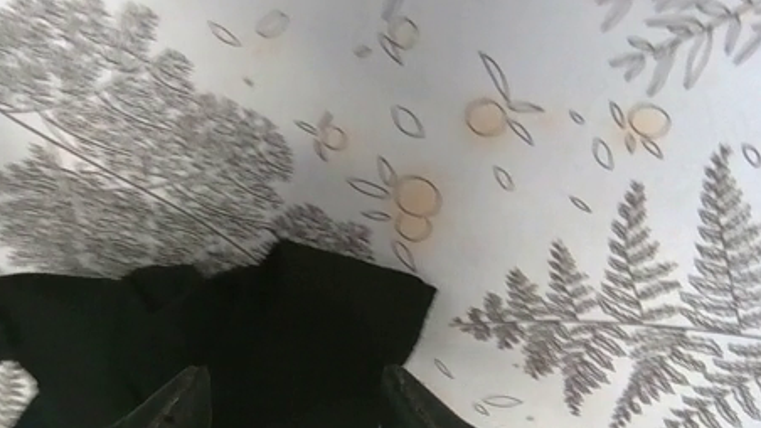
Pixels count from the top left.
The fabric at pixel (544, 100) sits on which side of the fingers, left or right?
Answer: Right.
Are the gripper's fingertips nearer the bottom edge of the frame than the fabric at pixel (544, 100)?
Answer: Yes.
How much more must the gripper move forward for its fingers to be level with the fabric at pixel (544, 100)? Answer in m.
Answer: 0.045 m.
